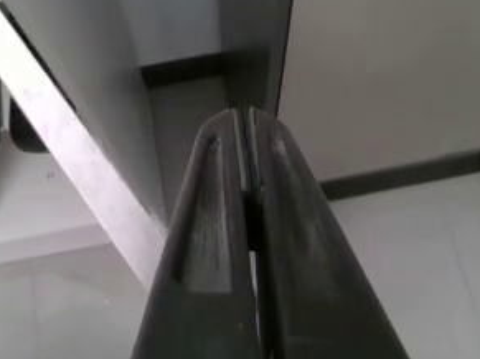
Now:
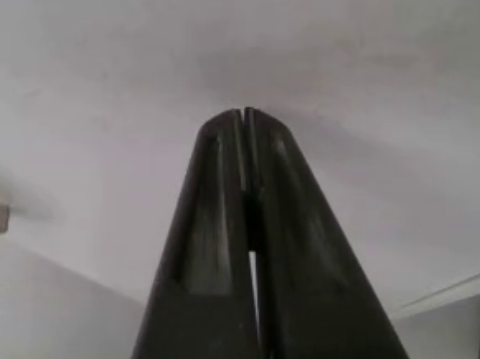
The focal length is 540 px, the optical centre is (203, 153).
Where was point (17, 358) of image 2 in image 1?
out of view
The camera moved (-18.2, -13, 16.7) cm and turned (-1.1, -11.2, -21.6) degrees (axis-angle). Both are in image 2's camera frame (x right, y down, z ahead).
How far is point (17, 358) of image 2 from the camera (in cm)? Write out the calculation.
Same point in image 1: out of view, so can't triangulate
Depth ≈ 90.8 cm
